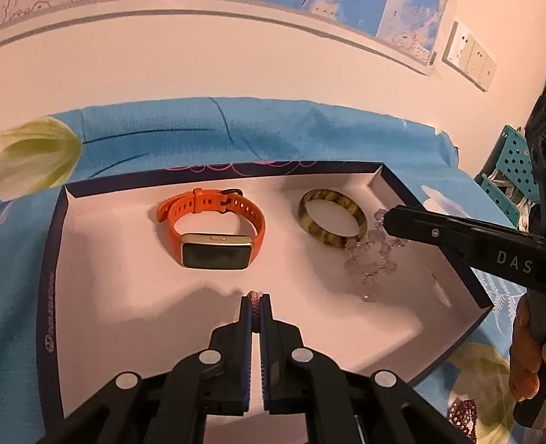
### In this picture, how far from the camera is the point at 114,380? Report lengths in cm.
5.9 centimeters

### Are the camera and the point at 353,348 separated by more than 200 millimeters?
no

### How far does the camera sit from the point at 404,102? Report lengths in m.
0.380 meters

